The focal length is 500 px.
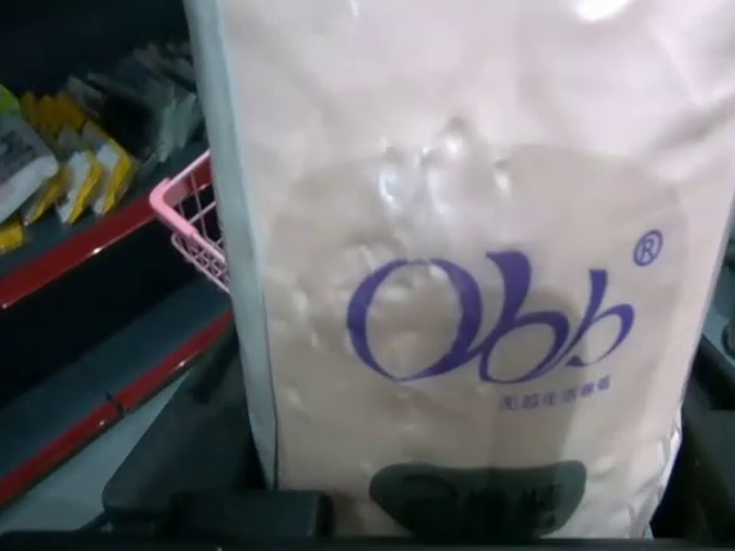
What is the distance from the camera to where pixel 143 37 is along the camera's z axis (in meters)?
1.002

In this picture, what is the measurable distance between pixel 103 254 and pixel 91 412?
0.417 m

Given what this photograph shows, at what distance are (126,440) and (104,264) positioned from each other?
44.2 centimetres

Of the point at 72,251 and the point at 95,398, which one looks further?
the point at 95,398

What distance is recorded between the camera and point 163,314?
1192 millimetres

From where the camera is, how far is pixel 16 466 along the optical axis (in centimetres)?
104.9

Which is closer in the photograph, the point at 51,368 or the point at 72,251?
the point at 72,251

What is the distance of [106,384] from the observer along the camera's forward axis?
1.121 m

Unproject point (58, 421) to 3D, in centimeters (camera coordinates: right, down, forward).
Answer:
(-62.9, 30.1, 108.6)

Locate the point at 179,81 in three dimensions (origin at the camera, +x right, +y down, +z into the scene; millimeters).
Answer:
(-332, -346, 928)

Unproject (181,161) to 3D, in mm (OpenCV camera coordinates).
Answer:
(-316, -196, 894)

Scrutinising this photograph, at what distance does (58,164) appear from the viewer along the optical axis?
2.649 feet

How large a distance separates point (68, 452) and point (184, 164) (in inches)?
26.08

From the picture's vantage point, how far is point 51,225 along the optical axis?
2.720 ft

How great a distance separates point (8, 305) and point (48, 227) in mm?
130

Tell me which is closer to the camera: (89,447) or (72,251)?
(72,251)

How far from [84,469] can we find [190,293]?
1.378 feet

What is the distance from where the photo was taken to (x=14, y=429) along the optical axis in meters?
1.074

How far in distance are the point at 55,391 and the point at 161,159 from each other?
0.580 m

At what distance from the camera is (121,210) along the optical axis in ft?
2.808

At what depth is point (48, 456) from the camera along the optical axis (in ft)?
3.502
